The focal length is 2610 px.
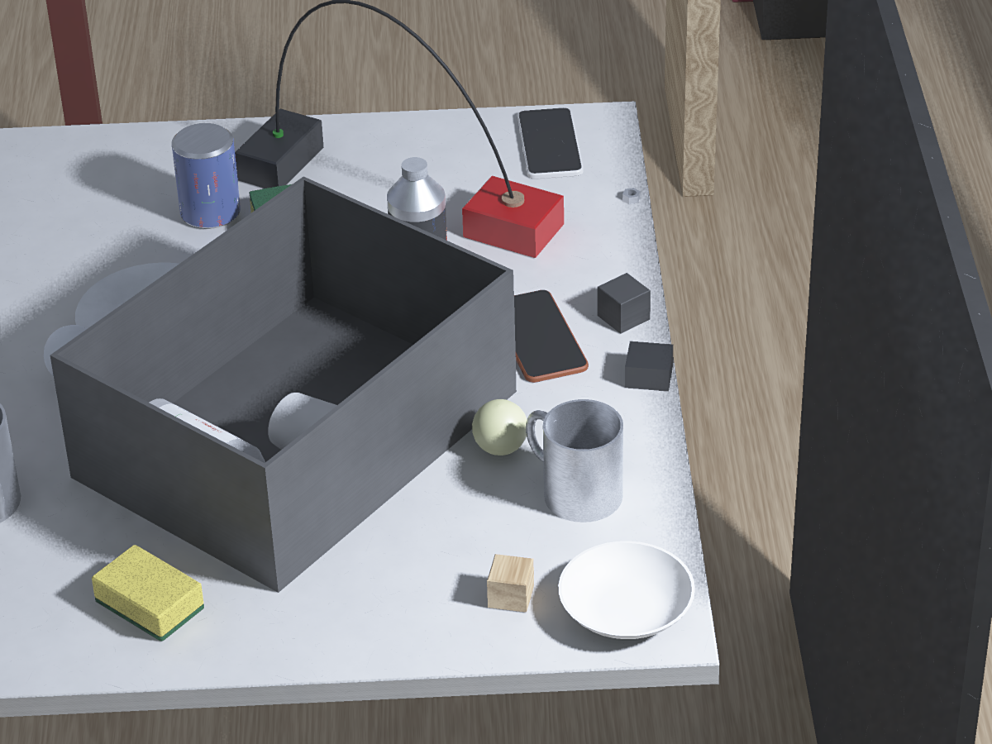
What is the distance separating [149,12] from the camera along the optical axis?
5.292 m

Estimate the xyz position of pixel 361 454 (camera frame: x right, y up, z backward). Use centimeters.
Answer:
(-13.9, -8.5, -269.6)

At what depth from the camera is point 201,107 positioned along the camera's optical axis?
16.454 feet

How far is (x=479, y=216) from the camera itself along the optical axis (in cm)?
310.2

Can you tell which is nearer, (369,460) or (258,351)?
(369,460)

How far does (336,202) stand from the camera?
115.21 inches

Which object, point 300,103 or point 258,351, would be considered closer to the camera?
point 258,351

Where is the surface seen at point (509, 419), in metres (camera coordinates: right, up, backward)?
(0.015, -0.051, -2.788)

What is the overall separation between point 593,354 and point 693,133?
1764mm

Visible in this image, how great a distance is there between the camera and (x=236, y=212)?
317.1 cm

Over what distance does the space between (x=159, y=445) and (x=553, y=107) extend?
0.907 meters

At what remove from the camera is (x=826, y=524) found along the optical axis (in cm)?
351.3

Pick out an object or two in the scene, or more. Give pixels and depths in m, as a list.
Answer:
- nut (631, 196): 3.177 m
- phone (550, 143): 3.274 m

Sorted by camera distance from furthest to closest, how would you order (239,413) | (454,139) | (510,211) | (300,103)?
1. (300,103)
2. (454,139)
3. (510,211)
4. (239,413)

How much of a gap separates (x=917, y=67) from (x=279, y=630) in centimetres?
278.4

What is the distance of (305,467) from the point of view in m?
2.619

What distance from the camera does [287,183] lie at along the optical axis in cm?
322.9

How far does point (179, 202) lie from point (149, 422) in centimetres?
57.0
